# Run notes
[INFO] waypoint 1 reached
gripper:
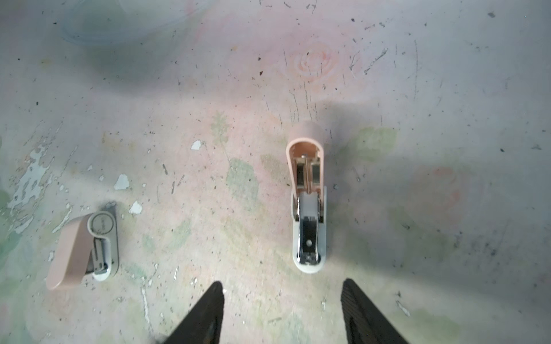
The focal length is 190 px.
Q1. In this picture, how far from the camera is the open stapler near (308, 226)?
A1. 15.2 centimeters

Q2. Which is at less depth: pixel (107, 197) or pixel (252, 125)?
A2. pixel (252, 125)

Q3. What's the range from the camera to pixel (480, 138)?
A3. 14.9 centimeters

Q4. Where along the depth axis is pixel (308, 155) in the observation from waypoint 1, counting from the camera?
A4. 11.5 centimeters

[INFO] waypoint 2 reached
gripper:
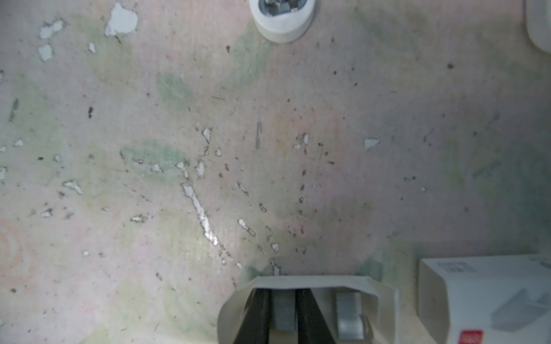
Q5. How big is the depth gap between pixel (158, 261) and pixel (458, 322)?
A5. 2.5 centimeters

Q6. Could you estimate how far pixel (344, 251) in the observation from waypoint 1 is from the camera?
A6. 16.1 centimeters

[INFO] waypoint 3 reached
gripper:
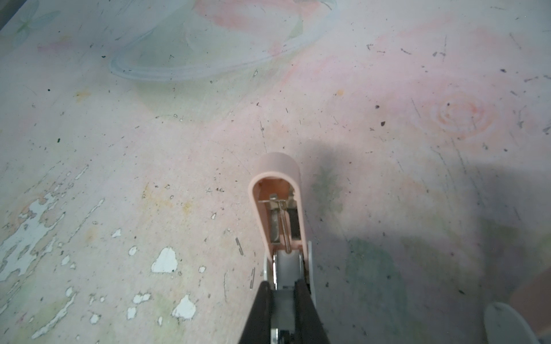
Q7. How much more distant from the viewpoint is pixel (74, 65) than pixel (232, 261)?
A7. 11.7 centimeters

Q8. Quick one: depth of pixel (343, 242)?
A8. 12.9 centimeters

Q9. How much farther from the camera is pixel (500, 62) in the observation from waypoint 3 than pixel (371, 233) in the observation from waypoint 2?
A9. 5.9 centimeters

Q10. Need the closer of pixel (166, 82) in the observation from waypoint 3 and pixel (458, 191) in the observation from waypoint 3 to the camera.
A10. pixel (458, 191) in the observation from waypoint 3

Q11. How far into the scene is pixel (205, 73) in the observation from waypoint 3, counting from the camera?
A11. 20.5 centimeters

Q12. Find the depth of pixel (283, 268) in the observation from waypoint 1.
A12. 17.0 centimeters

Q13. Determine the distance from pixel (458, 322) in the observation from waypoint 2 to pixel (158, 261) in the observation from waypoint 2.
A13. 13.5 centimeters

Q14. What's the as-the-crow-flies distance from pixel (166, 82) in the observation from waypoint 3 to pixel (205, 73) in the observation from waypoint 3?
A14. 4.6 centimeters

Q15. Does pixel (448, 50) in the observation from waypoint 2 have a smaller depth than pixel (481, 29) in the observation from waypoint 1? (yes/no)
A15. yes

